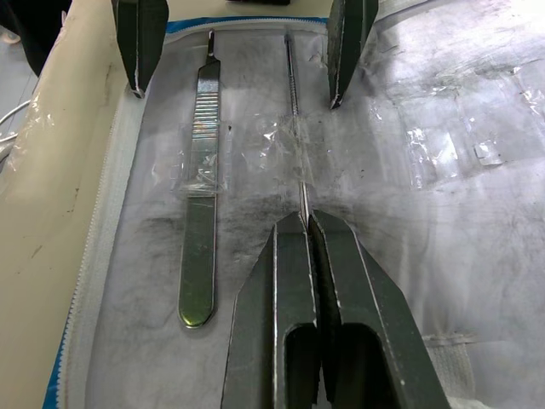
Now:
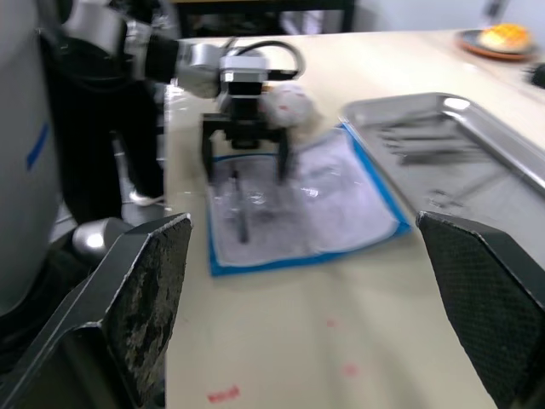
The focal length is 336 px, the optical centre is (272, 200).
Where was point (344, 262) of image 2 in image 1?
out of view
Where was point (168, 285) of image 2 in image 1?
on the gripper
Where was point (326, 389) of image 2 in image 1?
out of view
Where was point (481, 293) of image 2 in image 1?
on the gripper
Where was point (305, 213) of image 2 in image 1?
[410, 219]
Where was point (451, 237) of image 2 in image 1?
on the gripper
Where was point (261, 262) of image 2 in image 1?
out of view
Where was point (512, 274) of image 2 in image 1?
on the gripper
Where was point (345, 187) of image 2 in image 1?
out of view
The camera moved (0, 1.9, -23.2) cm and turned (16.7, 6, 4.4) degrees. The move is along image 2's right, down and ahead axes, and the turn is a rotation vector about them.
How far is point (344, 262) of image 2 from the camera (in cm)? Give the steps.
Same point in image 1: out of view, so can't triangulate
Depth by eye ≈ 29.5 cm
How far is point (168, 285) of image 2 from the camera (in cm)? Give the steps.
Same point in image 1: it moves with the camera, so can't triangulate
Depth by eye ≈ 7.9 cm
